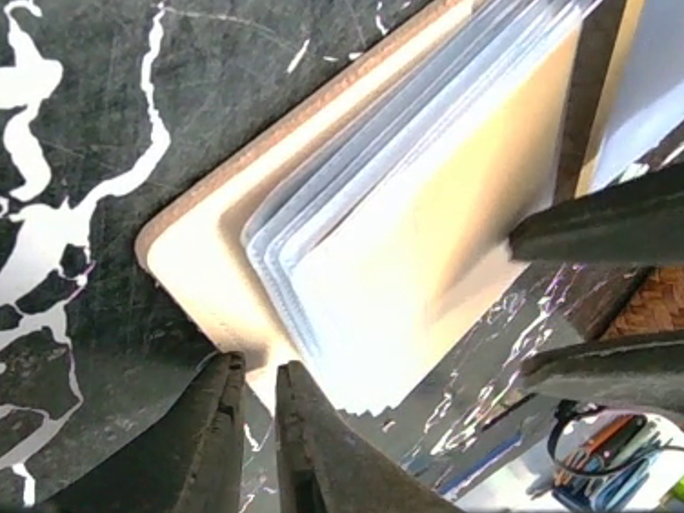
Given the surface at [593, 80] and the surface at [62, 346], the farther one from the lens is the surface at [593, 80].
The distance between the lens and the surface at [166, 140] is 9 centimeters.
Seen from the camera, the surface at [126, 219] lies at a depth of 10 centimeters.
